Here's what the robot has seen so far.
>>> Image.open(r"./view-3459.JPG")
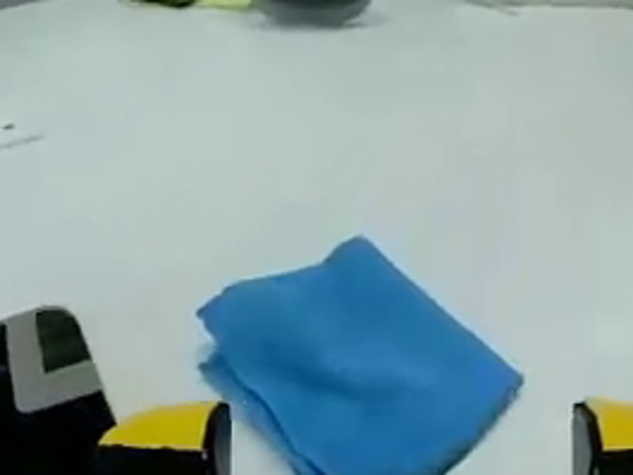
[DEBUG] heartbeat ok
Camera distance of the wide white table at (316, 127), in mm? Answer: 363 mm
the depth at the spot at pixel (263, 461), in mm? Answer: 163 mm
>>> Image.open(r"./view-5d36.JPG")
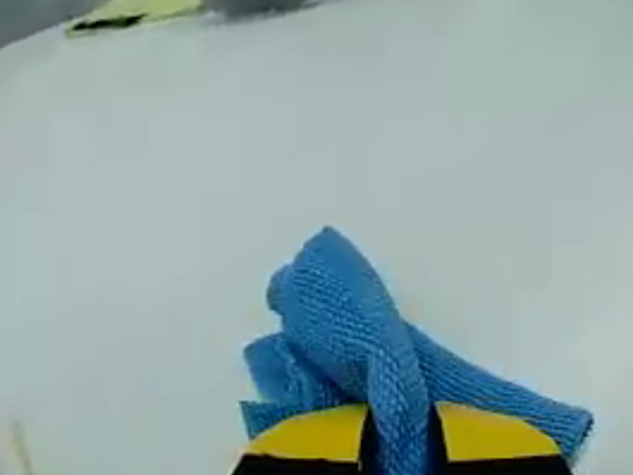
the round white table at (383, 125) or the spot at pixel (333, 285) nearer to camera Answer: the spot at pixel (333, 285)
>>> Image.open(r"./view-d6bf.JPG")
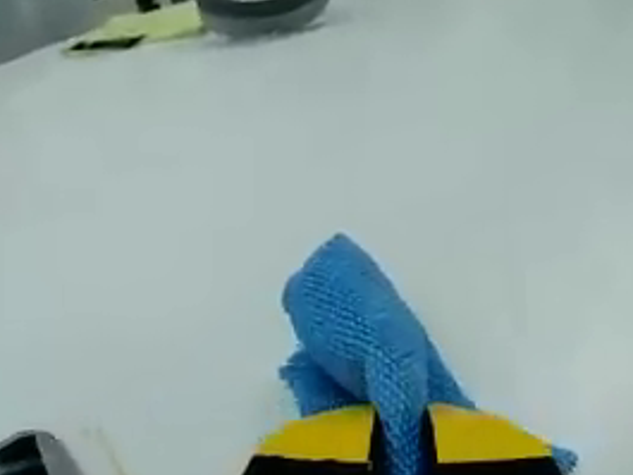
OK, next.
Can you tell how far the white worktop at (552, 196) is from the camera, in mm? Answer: 227 mm
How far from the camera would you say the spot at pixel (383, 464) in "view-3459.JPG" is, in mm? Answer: 152 mm
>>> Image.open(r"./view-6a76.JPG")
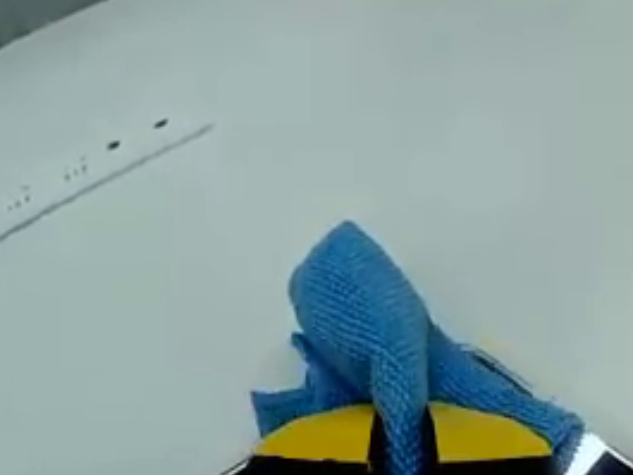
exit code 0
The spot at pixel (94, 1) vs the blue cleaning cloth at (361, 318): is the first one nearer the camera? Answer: no
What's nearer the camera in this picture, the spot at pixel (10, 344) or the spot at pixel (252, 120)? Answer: the spot at pixel (10, 344)
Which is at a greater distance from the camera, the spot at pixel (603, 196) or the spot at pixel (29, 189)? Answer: the spot at pixel (29, 189)
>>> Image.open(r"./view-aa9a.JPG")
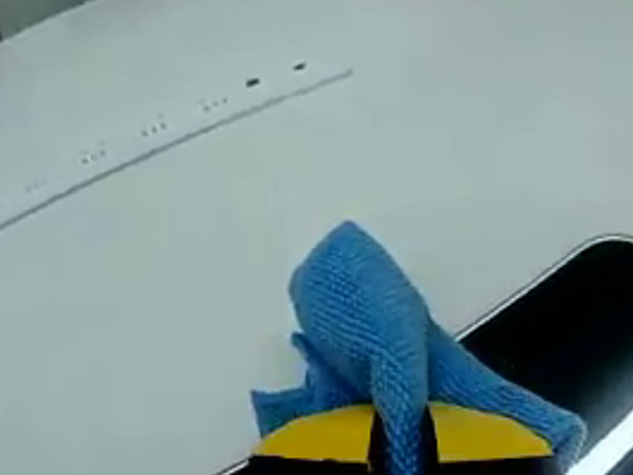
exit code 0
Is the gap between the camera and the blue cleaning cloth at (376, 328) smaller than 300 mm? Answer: yes
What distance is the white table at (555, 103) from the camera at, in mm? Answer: 242 mm
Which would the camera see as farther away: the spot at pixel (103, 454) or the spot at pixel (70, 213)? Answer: the spot at pixel (70, 213)
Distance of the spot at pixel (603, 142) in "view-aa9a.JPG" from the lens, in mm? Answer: 211 mm
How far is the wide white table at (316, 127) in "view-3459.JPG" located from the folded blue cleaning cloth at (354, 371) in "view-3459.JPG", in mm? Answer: 224 mm
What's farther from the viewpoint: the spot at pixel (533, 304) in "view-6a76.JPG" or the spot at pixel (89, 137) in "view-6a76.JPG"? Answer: the spot at pixel (89, 137) in "view-6a76.JPG"
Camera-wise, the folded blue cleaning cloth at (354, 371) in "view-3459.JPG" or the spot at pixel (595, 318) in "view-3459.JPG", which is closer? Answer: the folded blue cleaning cloth at (354, 371) in "view-3459.JPG"
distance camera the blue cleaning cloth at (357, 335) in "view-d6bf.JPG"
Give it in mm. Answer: 122 mm
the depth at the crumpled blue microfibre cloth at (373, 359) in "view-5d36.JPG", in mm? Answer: 116 mm
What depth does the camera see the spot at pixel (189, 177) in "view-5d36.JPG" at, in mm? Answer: 250 mm
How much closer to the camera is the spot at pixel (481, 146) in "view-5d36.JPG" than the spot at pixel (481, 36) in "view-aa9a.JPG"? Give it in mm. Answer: 85 mm
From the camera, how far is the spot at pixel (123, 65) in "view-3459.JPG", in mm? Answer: 467 mm
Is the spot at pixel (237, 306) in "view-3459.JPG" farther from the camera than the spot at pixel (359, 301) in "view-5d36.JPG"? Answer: yes
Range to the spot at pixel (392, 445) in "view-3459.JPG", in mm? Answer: 158 mm
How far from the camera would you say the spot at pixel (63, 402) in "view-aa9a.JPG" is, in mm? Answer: 164 mm
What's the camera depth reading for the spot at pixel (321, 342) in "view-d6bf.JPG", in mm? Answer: 129 mm
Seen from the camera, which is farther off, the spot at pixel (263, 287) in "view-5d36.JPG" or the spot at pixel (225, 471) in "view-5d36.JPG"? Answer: the spot at pixel (263, 287) in "view-5d36.JPG"
